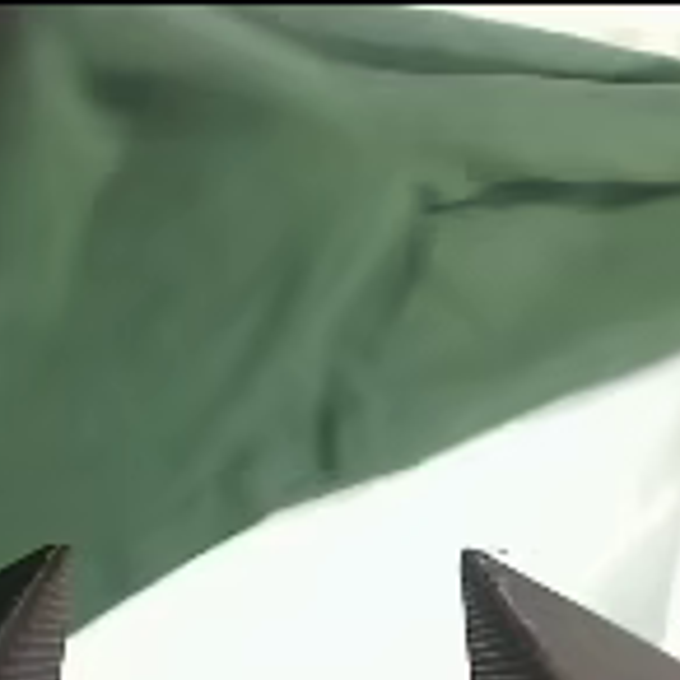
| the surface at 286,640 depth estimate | 0.394 meters |
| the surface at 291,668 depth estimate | 0.400 meters |
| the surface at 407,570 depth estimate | 0.448 meters |
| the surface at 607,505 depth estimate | 0.589 meters |
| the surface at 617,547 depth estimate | 0.616 meters |
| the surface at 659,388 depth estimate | 0.597 meters |
